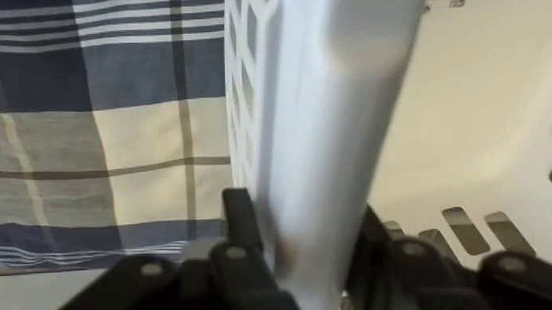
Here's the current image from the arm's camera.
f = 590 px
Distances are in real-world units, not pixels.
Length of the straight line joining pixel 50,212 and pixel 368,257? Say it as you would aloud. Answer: Twenty-one inches.
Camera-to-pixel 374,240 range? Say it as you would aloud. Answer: Six inches.
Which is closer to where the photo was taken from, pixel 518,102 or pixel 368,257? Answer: Pixel 368,257.
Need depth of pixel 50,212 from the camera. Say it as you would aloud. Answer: Twenty-four inches.
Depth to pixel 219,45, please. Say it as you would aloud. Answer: Nineteen inches.
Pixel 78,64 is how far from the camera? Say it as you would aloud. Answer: Eighteen inches.
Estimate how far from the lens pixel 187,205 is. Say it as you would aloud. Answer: Twenty-four inches.
